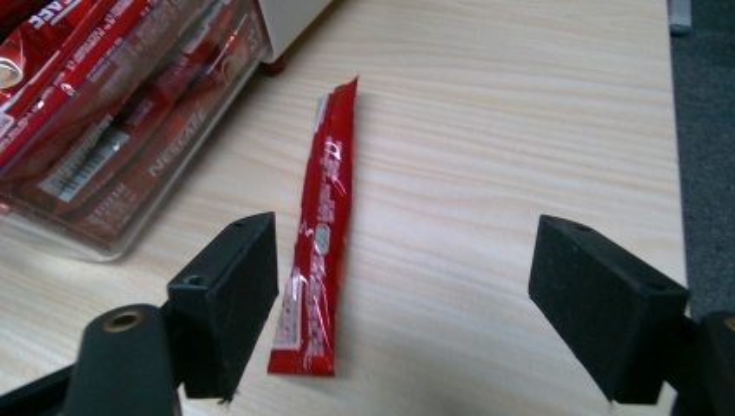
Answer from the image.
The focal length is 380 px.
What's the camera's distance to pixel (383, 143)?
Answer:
roughly 0.193 m
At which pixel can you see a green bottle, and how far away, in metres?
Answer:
I can't answer that: there isn't a green bottle in the photo.
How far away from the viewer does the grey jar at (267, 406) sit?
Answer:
This image doesn't seem to have a grey jar in it.
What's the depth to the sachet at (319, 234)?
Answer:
roughly 0.148 m
